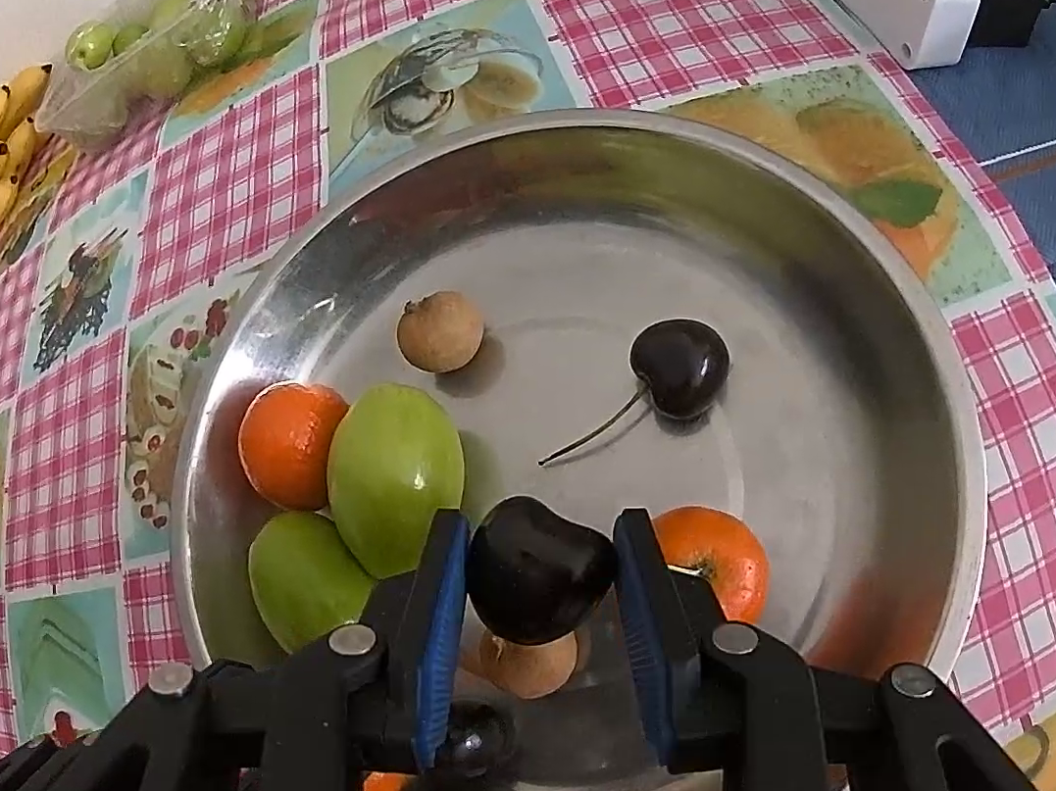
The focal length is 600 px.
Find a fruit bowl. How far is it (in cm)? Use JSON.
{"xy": [583, 227], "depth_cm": 19.9}
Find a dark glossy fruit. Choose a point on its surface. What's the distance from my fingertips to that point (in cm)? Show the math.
Where the fingertips would meet: pixel (539, 538), depth: about 12.9 cm
Dark glossy fruit: pixel (539, 572), depth: about 11.0 cm
Forward = object depth - fingertip depth = 11.0 - 12.9 = -1.9 cm
Right of the fingertips: about 0.0 cm
Down from the fingertips: about 0.1 cm
Straight-line distance = sqrt(forward^2 + right^2 + down^2) = sqrt((-1.9)^2 + 0.0^2 + 0.1^2) = 1.9 cm
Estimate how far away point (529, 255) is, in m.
0.203
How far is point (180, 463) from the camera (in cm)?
17.4
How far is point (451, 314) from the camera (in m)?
0.181
